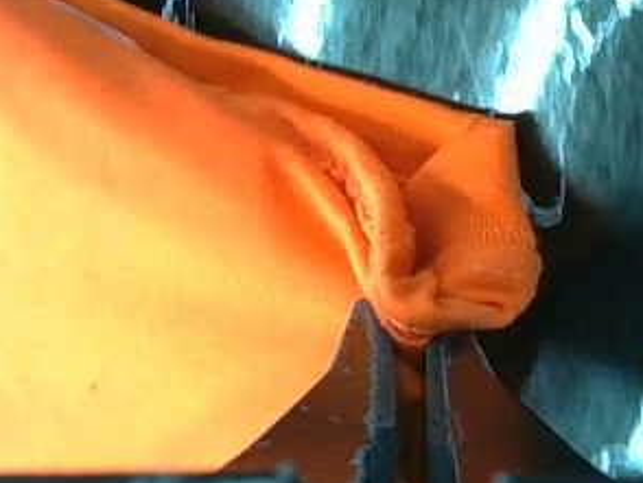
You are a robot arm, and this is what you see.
Work out how far the surface at column 31, row 57 is from the surface at column 322, row 49. -> Around 5.4 cm.
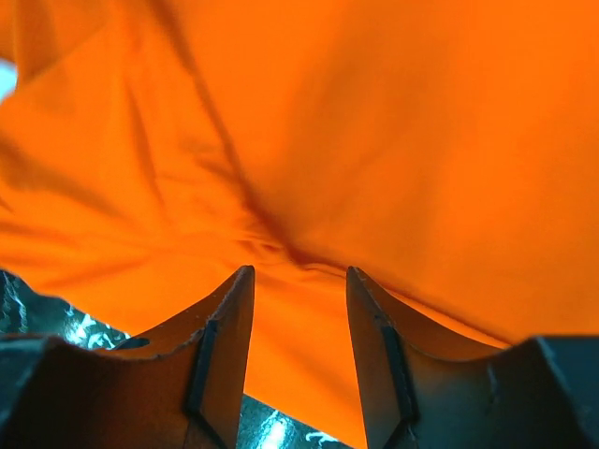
Work out how far the surface at column 232, row 388 is from the surface at column 221, row 106. -> Around 15.0 cm.
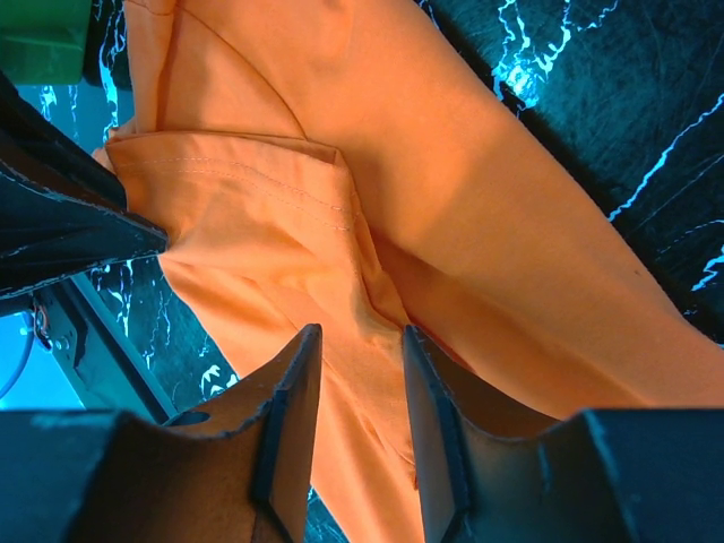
Work out how far the surface at column 135, row 232 is from the surface at column 275, row 165. -> Around 8.3 cm.
